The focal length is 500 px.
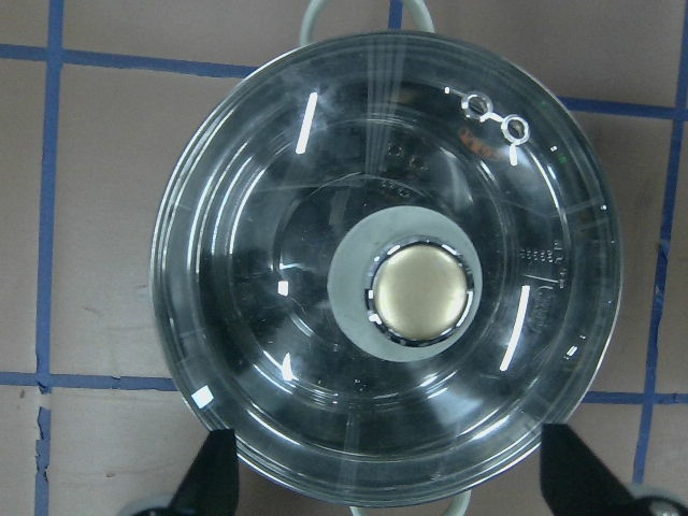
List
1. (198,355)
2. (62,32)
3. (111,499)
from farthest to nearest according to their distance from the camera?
(111,499) > (62,32) > (198,355)

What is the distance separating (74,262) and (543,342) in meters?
0.328

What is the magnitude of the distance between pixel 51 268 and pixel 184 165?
19.8 cm

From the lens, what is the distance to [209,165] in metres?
0.243

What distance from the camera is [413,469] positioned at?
0.266 m

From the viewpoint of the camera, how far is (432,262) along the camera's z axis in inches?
7.62

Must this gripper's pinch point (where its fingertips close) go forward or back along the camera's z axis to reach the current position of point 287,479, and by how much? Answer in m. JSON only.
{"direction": "forward", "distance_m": 0.091}

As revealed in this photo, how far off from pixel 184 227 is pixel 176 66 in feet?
0.582

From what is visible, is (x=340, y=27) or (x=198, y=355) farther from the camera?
(x=340, y=27)

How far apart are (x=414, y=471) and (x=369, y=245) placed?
13.6 cm

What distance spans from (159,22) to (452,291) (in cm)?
30.5

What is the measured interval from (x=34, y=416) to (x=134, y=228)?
0.161 meters

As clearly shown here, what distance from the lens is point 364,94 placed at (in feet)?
0.864

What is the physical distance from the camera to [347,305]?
0.210 meters

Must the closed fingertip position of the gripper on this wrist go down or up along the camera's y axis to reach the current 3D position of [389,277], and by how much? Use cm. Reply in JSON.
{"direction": "up", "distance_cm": 5.0}

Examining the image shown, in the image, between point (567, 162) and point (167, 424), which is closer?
point (567, 162)

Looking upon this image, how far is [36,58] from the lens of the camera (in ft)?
1.163

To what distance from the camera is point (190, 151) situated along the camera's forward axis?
0.778 feet

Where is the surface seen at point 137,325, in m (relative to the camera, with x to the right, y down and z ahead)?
(-0.160, 0.051, 0.375)

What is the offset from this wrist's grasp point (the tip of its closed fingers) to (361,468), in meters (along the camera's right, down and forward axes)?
(-0.005, 0.054, 0.104)

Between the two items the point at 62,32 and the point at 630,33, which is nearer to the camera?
the point at 62,32

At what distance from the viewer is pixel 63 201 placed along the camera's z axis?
0.364 m

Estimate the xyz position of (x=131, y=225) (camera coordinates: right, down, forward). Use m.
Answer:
(-0.161, -0.024, 0.370)

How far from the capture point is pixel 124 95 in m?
0.362

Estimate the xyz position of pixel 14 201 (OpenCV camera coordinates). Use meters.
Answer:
(-0.243, -0.040, 0.360)

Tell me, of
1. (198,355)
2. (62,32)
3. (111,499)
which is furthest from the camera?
(111,499)

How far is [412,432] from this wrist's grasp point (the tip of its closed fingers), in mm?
130
